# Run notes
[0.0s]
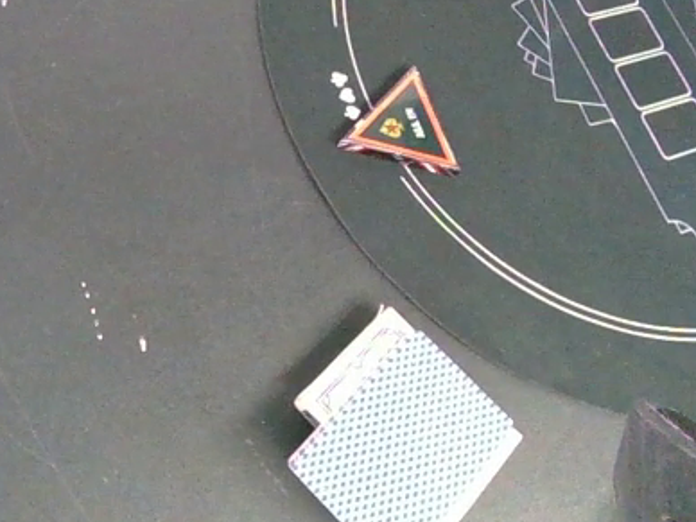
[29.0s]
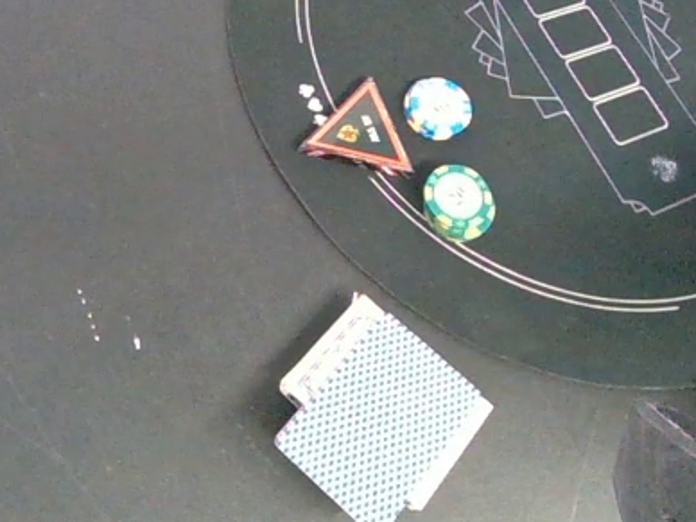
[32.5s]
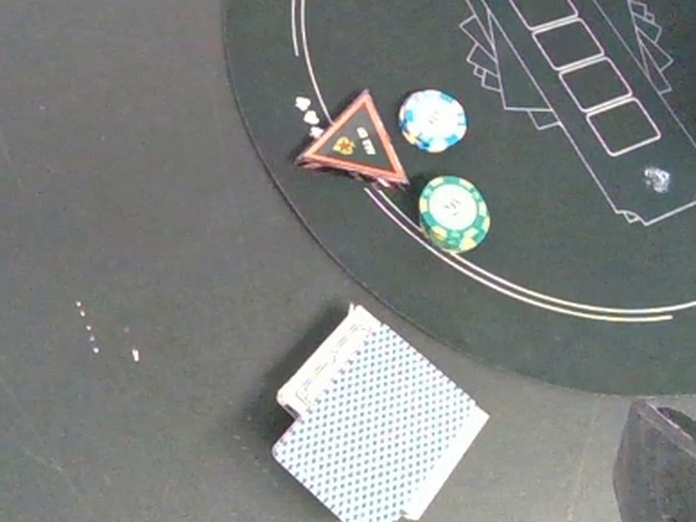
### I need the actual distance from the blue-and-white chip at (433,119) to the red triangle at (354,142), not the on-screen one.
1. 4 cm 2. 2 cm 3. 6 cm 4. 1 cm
3

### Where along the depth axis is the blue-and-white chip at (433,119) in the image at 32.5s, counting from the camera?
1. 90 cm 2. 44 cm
2

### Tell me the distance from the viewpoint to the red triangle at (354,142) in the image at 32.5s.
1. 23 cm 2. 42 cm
2

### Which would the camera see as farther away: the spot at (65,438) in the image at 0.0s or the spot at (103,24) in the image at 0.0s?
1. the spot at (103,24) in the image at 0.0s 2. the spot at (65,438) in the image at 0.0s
1

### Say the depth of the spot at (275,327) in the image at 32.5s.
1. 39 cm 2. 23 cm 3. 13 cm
1

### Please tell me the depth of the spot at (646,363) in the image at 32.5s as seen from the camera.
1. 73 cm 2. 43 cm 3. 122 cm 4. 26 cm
2

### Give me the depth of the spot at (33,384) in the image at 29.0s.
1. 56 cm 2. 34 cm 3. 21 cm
2

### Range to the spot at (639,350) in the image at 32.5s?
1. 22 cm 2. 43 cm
2

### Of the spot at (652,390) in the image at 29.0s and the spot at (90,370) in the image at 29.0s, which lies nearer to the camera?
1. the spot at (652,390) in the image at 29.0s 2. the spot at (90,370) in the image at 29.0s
2

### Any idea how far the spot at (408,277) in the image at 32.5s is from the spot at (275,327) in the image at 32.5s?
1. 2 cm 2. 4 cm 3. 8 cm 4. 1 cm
3

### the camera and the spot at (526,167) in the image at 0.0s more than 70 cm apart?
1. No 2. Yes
1

